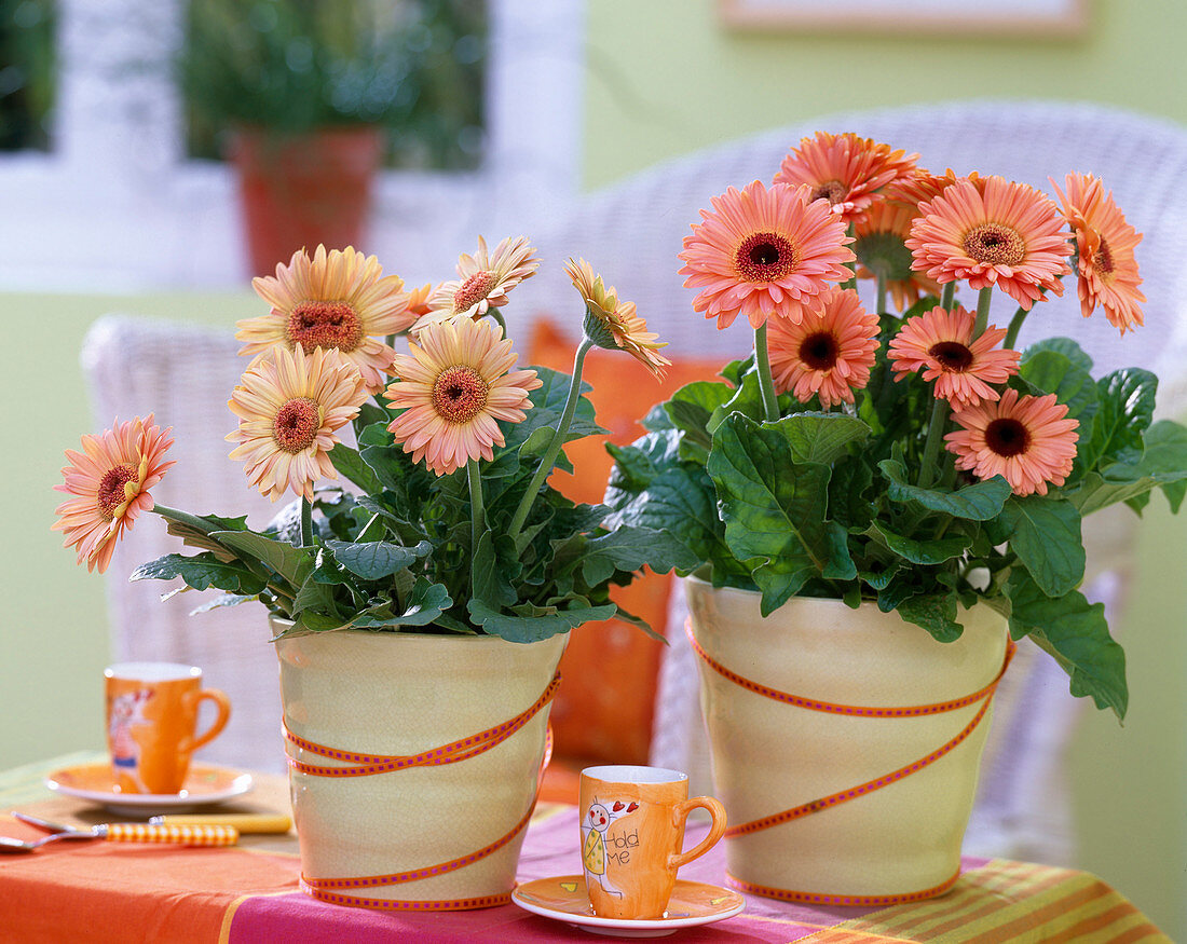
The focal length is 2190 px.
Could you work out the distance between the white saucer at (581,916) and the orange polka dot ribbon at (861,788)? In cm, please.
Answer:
~17.4 centimetres
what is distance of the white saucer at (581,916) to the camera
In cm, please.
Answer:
~109.7 centimetres
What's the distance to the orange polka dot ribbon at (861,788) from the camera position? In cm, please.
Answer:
~116.8 centimetres
